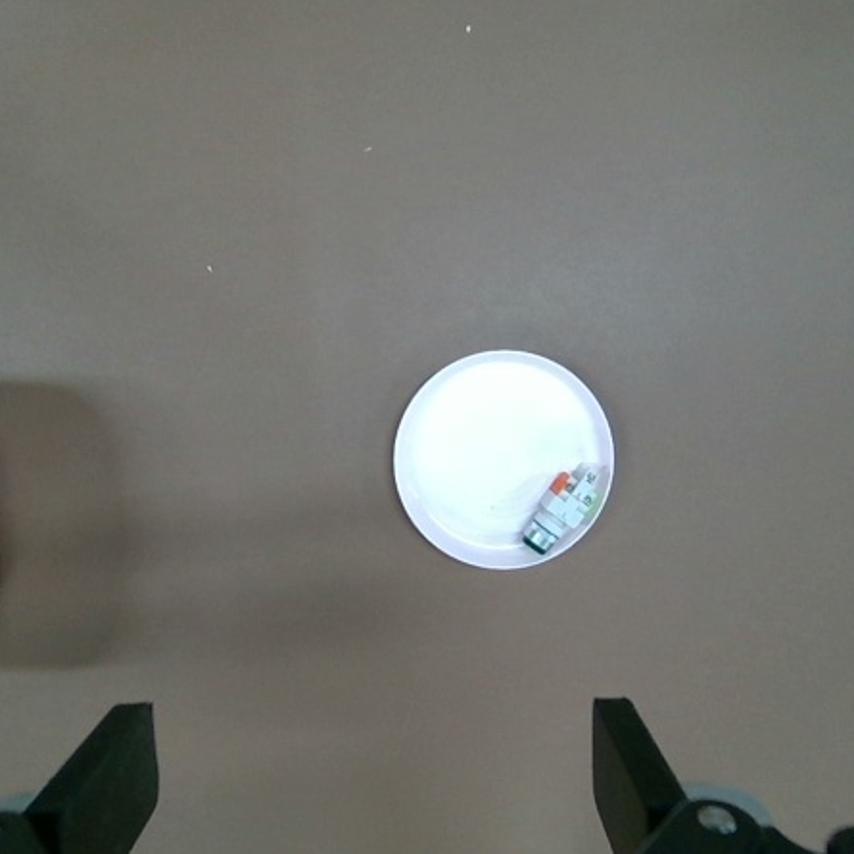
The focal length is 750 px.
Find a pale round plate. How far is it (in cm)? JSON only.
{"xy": [505, 421], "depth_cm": 63.5}
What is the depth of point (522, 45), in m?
0.612
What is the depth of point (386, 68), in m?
0.616
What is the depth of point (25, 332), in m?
0.638
